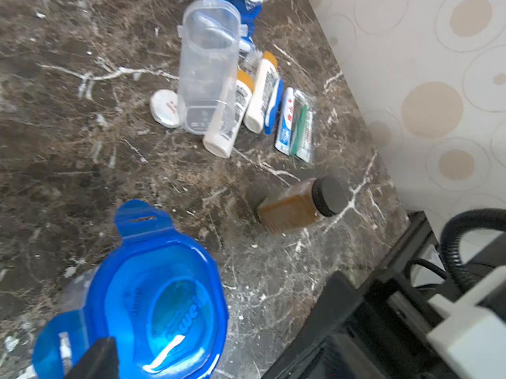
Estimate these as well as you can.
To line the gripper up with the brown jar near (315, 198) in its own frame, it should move 0.107 m right and 0.088 m down.
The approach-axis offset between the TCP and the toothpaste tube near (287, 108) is 0.424 m.
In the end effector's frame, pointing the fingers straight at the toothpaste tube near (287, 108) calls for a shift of 0.107 m right and 0.041 m down.
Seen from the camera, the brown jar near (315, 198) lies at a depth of 0.348 m.
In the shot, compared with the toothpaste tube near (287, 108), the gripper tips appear lower.
